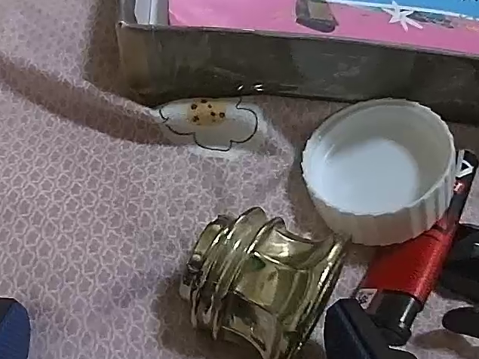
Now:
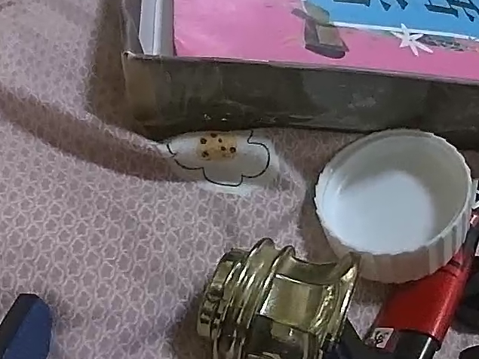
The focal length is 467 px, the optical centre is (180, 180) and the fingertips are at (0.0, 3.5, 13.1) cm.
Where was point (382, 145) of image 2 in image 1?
[368, 113]
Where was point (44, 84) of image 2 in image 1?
[45, 55]
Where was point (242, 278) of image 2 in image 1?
[226, 242]
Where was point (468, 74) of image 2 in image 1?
[455, 47]
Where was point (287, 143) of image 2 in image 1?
[274, 110]
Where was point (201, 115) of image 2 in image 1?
[191, 82]
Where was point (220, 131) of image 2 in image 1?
[210, 97]
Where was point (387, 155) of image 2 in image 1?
[373, 124]
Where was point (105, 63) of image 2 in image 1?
[102, 36]
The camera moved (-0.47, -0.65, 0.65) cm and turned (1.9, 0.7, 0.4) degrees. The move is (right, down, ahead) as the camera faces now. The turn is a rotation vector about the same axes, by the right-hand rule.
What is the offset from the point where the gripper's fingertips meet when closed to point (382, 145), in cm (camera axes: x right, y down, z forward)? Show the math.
Match in image 1: (368, 113)
Lens distortion: large, but it has little effect on this depth
Corrected for the turn = (368, 113) rotated by (-1.9, -0.7, -0.4) degrees = (360, 128)
Disparity in x = 360 - 382 = -22 px
Pixels from centre = 360 - 180 = 180 px
Depth = (focal length * move right - pixels from centre * move ahead) / disparity = (467 * (-0.47) - 180 * 0.65) / (-22) = (-219.49 - 117) / (-22) = -336.49 / (-22) = 15.3 cm
Right of the camera ~ 7.1 cm
Down from the camera ~ -1.3 cm
Offset = (right, down, depth) - fingertips = (7.1, -1.3, 15.3) - (0.0, 3.5, 13.1) = (7.1, -4.8, 2.2) cm
Would the fingertips close on that exact spot? no
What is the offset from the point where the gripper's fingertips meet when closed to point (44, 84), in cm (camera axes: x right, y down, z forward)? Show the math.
Match in image 1: (45, 55)
Lens distortion: too large to triangulate
Depth ~ 16.2 cm
Right of the camera ~ -4.9 cm
Down from the camera ~ -3.5 cm
Offset = (right, down, depth) - fingertips = (-4.9, -3.5, 16.2) - (0.0, 3.5, 13.1) = (-4.9, -7.0, 3.1) cm
Would the fingertips close on that exact spot? no
